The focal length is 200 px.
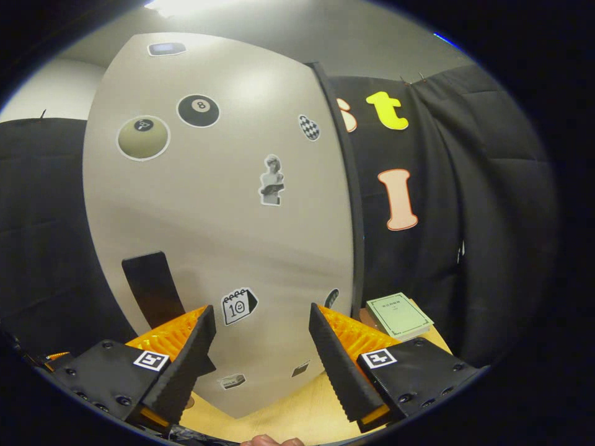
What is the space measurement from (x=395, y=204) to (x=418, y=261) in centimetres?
34.2

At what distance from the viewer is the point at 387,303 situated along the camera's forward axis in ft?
2.243

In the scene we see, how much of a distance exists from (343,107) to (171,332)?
1067 mm

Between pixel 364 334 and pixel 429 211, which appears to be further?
pixel 429 211

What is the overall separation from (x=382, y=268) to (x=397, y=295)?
0.189 m

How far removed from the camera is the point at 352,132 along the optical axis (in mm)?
820

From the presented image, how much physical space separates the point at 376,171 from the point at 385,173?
4.8cm

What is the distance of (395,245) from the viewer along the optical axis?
0.860 metres

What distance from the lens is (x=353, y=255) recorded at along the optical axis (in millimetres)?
362

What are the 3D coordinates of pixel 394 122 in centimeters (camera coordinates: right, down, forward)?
(52.3, -56.7, 80.6)

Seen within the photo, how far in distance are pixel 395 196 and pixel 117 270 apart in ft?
3.174

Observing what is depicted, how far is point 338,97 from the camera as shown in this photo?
0.800 metres

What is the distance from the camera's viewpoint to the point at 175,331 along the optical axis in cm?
8.6

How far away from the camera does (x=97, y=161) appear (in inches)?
3.05

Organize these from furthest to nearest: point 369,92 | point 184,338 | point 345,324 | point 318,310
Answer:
point 369,92 → point 318,310 → point 345,324 → point 184,338

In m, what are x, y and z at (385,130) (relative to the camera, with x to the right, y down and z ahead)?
(0.459, -0.509, 0.814)

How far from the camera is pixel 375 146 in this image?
0.825 m

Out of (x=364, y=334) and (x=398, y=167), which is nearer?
(x=364, y=334)

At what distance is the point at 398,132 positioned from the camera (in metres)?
0.810

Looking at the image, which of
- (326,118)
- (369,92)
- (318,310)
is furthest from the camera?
(369,92)

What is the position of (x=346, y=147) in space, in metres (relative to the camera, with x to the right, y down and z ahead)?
(0.090, -0.146, 0.316)

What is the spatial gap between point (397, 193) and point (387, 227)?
0.182 meters
